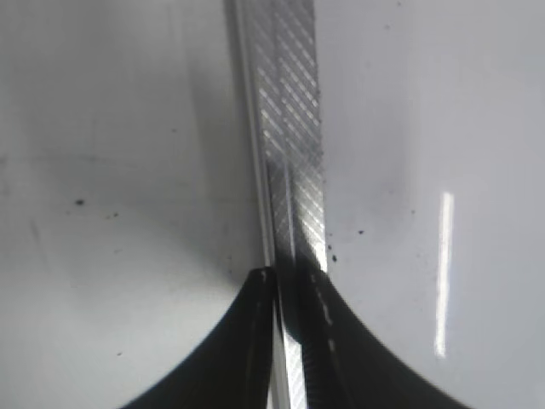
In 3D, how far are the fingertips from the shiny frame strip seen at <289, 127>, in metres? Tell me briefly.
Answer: Looks like 0.054 m.
